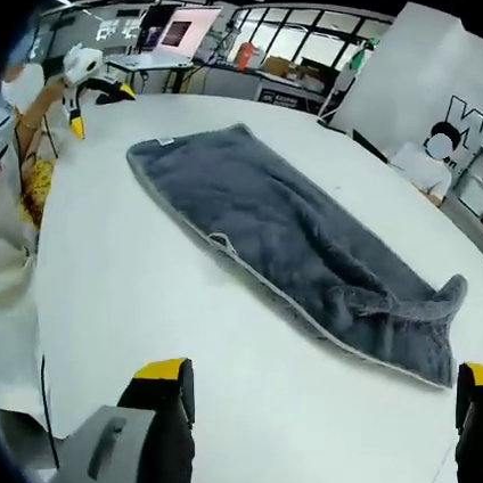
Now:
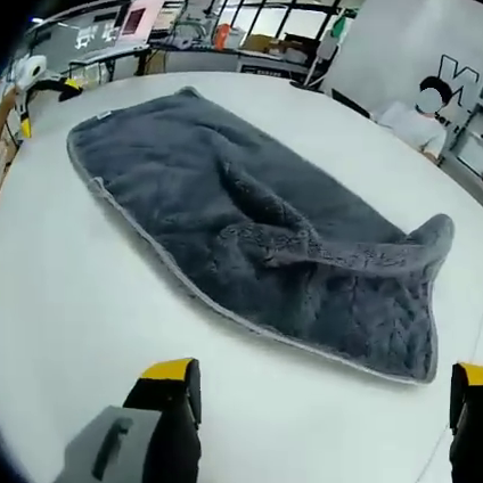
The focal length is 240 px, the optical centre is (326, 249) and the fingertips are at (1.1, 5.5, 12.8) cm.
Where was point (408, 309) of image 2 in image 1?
[437, 342]
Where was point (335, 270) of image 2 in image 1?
[398, 318]
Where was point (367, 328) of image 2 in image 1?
[416, 354]
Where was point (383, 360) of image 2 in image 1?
[426, 374]
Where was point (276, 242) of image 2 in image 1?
[371, 301]
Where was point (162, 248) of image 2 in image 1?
[298, 303]
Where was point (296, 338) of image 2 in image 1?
[386, 362]
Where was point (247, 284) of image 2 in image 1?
[349, 327]
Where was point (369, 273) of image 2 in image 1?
[416, 320]
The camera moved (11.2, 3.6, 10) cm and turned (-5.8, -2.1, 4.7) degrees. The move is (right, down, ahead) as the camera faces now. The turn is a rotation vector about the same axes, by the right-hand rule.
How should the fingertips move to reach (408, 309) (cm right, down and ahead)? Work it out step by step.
Same point in image 1: (437, 342)
Lens distortion: too large to triangulate
Depth ≈ 24.0 cm
Right of the camera ≈ 8.7 cm
Down from the camera ≈ 6.3 cm
From the fingertips = (right, down, depth) − fingertips = (8.7, 6.3, 24.0) − (1.1, 5.5, 12.8) = (7.6, 0.8, 11.2) cm
If I closed now, would that point be between the fingertips? no
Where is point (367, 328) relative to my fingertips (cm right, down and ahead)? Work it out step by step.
Same point in image 1: (416, 354)
Lens distortion: too large to triangulate
Depth ≈ 20.7 cm
Right of the camera ≈ 3.7 cm
Down from the camera ≈ 7.1 cm
From the fingertips = (right, down, depth) − fingertips = (3.7, 7.1, 20.7) − (1.1, 5.5, 12.8) = (2.6, 1.6, 7.9) cm
If I closed now, would that point be between the fingertips? no
